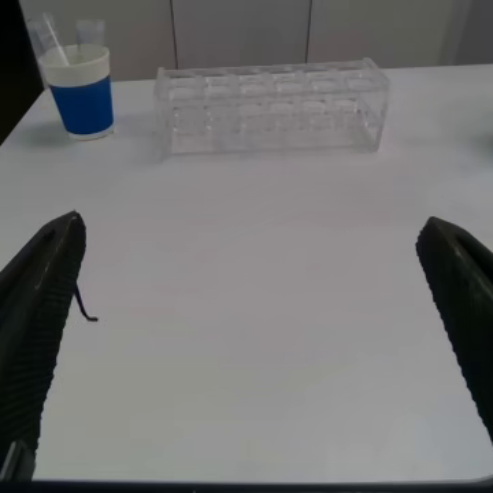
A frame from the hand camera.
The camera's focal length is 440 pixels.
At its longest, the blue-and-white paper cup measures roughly 10.7 centimeters.
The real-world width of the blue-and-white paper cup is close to 6.5 centimeters.
